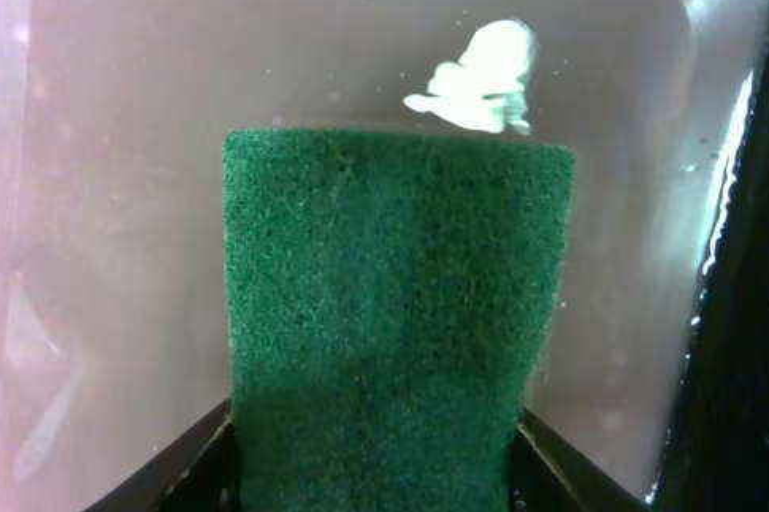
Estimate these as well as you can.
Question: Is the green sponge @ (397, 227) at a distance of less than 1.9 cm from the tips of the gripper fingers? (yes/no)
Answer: no

